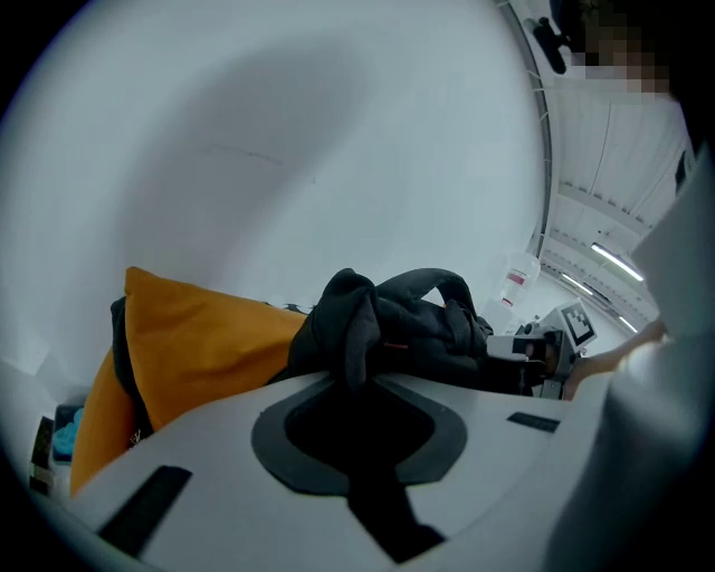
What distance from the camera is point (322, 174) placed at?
0.977 feet

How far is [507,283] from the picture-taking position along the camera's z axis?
3.762 ft

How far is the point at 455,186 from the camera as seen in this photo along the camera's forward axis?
50.2 cm

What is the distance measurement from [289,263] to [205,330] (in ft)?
0.712

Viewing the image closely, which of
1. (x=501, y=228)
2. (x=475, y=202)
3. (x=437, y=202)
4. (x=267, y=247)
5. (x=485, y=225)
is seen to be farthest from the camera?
(x=501, y=228)

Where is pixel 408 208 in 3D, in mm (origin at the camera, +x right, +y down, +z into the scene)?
(154, -225, 450)

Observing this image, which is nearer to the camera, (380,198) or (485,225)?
(380,198)

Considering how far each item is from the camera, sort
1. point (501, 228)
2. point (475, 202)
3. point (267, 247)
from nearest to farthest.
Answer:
point (267, 247), point (475, 202), point (501, 228)

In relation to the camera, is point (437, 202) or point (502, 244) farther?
point (502, 244)

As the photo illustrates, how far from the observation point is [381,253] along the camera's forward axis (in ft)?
1.570

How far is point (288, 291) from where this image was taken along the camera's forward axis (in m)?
0.381

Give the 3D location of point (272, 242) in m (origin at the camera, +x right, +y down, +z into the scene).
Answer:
(-0.166, -0.086, 0.312)

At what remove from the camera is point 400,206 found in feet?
1.421

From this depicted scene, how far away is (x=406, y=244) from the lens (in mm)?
514

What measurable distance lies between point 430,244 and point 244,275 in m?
0.586

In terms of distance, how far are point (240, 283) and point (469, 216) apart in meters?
0.863

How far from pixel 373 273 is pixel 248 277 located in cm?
33.3

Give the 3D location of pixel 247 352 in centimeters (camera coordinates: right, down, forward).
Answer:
(-14.1, 8.7, 19.1)

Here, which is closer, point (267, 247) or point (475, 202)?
point (267, 247)

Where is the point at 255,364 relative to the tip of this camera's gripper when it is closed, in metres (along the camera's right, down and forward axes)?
(-0.138, 0.050, 0.080)

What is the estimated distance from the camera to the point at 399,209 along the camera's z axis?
0.437 m

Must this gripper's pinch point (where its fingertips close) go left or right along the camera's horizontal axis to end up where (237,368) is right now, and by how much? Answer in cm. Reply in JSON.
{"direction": "left", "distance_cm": 15.7}

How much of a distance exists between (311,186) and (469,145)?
2.036ft

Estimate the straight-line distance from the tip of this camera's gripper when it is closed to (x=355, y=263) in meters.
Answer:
0.358

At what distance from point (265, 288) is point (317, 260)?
0.443 feet

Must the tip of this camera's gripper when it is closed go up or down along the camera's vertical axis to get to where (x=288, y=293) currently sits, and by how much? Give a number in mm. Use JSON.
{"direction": "up", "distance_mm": 36}

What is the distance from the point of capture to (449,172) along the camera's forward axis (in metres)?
0.459
